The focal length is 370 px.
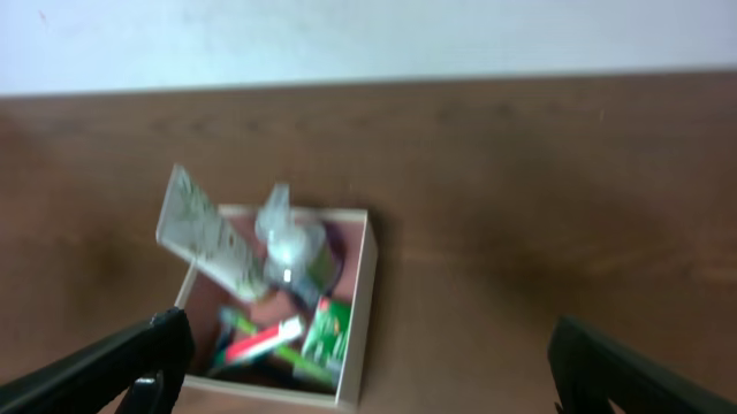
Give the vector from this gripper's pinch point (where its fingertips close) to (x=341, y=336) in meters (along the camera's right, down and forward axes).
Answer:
(-0.026, 0.108, 0.311)

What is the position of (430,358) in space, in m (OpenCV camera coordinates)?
(0.071, 0.168, 0.409)

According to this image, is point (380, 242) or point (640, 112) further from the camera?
point (640, 112)

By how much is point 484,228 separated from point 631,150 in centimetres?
24.0

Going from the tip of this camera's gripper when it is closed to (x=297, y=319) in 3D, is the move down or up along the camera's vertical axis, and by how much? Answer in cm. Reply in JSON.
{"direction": "down", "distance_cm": 8.6}

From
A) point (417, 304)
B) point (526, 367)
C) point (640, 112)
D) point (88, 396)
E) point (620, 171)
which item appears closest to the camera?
point (88, 396)

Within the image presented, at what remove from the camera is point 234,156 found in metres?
0.626

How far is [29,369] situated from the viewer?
474 millimetres

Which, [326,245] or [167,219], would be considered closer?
[167,219]

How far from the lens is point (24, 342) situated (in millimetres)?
497

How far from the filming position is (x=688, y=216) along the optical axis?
0.448 metres

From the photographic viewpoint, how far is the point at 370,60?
647 millimetres

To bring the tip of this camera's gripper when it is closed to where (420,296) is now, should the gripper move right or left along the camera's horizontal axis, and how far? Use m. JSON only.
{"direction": "right", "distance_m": 0.067}

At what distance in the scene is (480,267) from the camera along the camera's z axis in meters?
0.456

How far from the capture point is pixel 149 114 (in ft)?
2.387

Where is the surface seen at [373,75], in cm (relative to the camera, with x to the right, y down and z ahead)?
(1.5, -23.4, 67.1)

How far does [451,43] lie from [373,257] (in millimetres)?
375

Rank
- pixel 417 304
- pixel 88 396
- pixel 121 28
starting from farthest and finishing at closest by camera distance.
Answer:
1. pixel 121 28
2. pixel 417 304
3. pixel 88 396

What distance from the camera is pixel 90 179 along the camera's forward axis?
2.138 feet

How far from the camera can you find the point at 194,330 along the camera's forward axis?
0.414 metres

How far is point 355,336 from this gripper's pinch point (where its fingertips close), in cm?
29.1

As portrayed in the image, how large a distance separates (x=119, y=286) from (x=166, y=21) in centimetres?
44.6

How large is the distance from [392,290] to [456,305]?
7.8 centimetres

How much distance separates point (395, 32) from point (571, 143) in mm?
317

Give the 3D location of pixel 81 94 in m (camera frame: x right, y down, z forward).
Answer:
(-0.618, -0.241, 0.805)

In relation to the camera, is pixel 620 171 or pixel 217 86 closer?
pixel 620 171

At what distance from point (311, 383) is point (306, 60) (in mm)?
526
